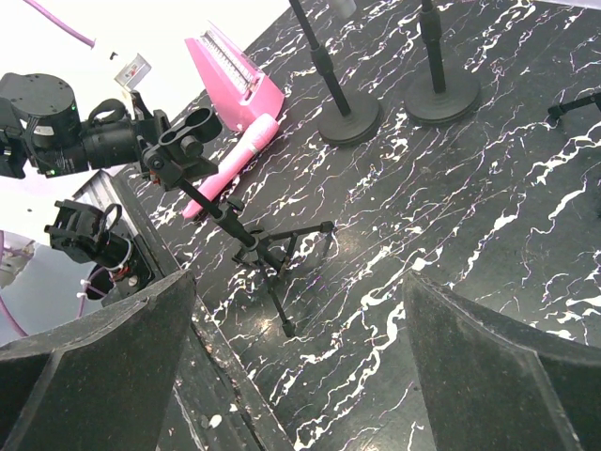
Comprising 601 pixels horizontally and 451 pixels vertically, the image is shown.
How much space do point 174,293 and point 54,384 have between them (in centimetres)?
6.1

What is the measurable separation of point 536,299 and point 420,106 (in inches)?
12.38

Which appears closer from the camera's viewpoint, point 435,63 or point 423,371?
point 423,371

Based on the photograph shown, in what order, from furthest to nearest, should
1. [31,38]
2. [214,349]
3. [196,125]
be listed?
[31,38] → [214,349] → [196,125]

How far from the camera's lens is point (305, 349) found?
0.46 metres

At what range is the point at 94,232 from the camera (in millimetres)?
598

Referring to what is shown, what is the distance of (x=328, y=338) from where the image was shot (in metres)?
0.46

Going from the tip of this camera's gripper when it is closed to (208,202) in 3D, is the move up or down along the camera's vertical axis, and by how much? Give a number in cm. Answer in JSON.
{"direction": "up", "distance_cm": 4.8}

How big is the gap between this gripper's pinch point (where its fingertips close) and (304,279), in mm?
366

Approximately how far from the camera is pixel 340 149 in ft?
1.96

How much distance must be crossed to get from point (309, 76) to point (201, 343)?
52.9 cm

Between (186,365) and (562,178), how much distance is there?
1.799 ft

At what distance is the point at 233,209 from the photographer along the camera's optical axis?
1.352 feet

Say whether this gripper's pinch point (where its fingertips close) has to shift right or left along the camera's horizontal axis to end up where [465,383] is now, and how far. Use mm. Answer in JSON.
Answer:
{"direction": "right", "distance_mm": 43}

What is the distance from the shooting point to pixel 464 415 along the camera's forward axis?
0.304 ft

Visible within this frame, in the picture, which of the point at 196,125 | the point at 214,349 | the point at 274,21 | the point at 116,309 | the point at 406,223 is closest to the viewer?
the point at 116,309

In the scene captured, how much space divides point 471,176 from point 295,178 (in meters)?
0.27

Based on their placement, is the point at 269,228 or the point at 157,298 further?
the point at 269,228

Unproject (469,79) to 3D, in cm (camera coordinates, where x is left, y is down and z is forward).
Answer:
(-24.7, -22.0, 53.5)

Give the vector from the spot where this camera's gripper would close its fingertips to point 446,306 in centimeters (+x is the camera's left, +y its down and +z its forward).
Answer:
(-4.3, 0.2, -4.6)

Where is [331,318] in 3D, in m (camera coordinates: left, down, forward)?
(-0.039, 0.113, 0.468)

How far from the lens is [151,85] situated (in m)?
0.84

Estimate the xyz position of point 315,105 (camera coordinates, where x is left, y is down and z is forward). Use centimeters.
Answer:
(-2.8, -22.6, 67.4)

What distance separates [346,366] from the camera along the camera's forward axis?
432 millimetres

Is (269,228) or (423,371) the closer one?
(423,371)

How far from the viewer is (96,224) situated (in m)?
0.61

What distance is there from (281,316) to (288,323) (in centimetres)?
1.4
